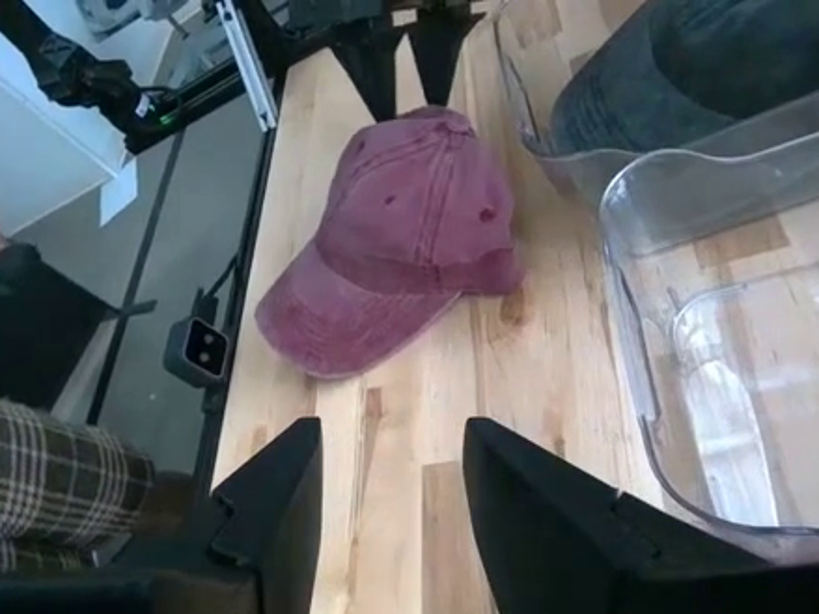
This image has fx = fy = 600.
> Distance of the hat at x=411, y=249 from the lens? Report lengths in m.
0.399 meters
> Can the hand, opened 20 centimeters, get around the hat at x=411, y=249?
Yes
